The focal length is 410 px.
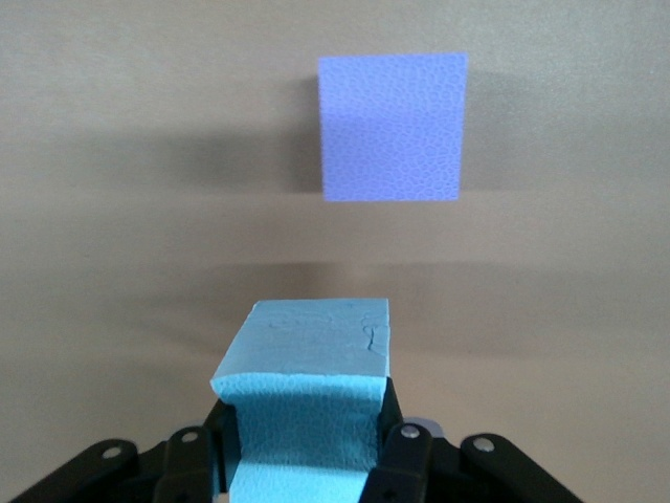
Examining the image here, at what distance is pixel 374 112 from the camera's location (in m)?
0.163

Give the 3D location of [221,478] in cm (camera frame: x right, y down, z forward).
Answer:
(-3.5, 6.8, 12.1)

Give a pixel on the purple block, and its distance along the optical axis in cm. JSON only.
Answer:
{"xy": [393, 126], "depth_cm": 16.4}

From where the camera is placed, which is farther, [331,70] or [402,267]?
[402,267]

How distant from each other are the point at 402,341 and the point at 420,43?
17.4cm

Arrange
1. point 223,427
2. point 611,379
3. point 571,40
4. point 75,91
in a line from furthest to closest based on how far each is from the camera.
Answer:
1. point 611,379
2. point 75,91
3. point 571,40
4. point 223,427

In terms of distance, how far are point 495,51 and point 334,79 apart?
0.097m

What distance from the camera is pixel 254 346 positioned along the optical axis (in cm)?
15.2

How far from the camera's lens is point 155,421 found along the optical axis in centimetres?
30.5

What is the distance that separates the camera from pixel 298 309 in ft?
0.585

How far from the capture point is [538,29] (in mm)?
198

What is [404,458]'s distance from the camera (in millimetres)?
104

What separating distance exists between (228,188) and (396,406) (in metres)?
0.160

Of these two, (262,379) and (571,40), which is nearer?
(262,379)

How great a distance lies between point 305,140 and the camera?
0.225 meters

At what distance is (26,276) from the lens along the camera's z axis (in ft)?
0.888

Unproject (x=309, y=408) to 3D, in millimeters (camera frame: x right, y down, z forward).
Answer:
(-10, 53, 138)

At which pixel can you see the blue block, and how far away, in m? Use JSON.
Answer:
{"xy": [310, 392], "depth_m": 0.136}

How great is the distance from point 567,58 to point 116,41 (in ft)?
0.771
